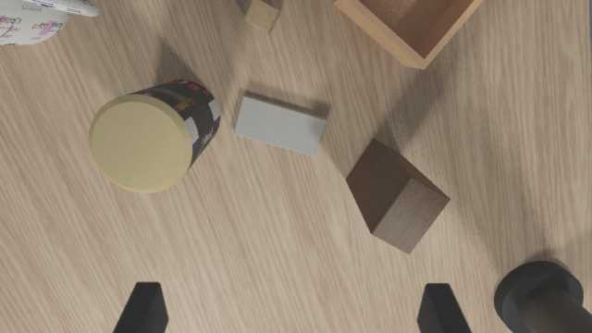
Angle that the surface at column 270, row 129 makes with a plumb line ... 90°
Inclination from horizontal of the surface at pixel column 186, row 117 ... 89°
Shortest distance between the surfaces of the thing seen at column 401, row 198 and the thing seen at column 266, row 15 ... 14 cm
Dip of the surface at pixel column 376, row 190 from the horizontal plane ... 90°
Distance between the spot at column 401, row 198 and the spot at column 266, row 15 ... 17 cm
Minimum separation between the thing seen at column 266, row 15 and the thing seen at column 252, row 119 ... 6 cm
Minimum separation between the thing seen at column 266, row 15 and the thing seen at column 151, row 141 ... 7 cm
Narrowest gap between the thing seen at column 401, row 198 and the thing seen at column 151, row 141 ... 13 cm
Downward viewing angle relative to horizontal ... 73°
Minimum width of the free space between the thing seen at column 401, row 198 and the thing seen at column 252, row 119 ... 4 cm
